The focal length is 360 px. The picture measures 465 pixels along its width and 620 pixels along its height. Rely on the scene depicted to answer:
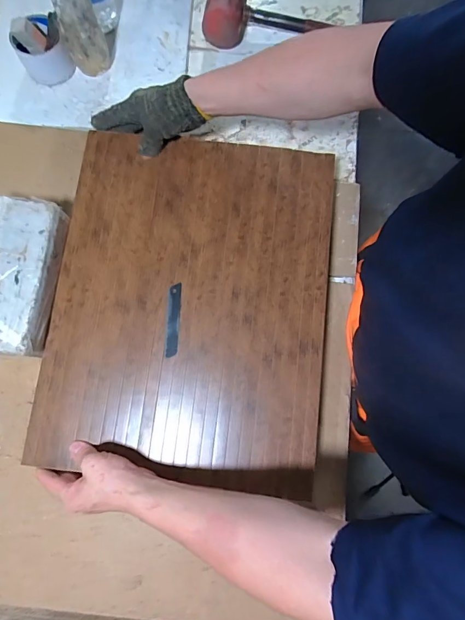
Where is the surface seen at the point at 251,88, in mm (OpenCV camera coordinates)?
(23, -265, 430)

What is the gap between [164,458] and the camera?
44.2 centimetres

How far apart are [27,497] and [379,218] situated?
147.9 cm

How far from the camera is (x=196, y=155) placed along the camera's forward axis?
20.44 inches

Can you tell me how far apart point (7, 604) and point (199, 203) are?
0.579 m

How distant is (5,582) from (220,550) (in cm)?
35.1

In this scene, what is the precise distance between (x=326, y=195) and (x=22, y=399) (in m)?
0.521

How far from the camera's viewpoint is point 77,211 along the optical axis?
50.5 cm

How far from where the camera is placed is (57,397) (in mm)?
454

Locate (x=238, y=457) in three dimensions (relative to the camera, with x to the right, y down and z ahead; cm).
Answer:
(0.8, 18.1, 44.0)

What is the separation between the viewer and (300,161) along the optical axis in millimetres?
512

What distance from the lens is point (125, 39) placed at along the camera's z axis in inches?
24.33

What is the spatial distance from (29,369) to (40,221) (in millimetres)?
213

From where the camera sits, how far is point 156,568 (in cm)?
46.9

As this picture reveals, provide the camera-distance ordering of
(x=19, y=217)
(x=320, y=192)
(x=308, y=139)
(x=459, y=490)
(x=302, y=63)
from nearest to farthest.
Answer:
1. (x=459, y=490)
2. (x=302, y=63)
3. (x=19, y=217)
4. (x=320, y=192)
5. (x=308, y=139)

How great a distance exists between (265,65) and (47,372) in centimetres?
45.3

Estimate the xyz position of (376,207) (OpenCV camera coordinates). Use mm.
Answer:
(600, -428, 1501)

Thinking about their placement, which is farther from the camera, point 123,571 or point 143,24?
point 143,24

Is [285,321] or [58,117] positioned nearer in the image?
[285,321]

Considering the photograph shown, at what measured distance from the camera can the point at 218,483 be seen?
431mm

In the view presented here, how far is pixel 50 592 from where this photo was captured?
46.1cm

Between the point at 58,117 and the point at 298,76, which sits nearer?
the point at 298,76

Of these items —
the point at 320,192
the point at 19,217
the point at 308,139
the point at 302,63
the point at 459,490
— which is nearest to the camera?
the point at 459,490
